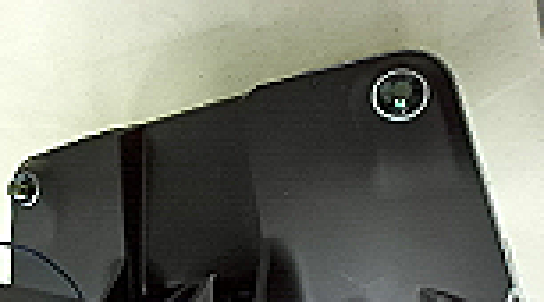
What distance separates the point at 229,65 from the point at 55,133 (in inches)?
19.98

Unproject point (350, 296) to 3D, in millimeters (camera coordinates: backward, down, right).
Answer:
(-325, 148, 79)

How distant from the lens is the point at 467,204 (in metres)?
0.309

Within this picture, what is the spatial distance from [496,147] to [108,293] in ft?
2.042

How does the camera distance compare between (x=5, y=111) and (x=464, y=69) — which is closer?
(x=464, y=69)

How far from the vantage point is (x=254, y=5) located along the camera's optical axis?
68.3cm

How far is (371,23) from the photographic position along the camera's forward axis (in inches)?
24.16

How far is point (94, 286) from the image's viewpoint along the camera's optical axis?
1.380 ft

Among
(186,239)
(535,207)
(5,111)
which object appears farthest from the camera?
(5,111)

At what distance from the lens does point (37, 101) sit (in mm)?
845

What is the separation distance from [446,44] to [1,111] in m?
1.106

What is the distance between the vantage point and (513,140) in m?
0.533

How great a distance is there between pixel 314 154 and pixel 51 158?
403mm

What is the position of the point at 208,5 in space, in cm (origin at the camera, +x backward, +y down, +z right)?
(-71.5, -32.4, -14.2)

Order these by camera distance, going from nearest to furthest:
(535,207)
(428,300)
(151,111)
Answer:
(428,300) → (535,207) → (151,111)

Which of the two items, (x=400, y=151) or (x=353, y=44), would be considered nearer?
(x=400, y=151)

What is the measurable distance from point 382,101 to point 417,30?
342mm

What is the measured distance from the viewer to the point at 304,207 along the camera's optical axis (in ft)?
1.143

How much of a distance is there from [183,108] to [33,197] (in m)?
0.338

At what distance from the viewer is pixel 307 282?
335 millimetres

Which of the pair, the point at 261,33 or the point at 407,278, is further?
the point at 261,33

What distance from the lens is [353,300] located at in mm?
324

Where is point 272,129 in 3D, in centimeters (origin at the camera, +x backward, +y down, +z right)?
(-37.0, -2.5, 0.0)
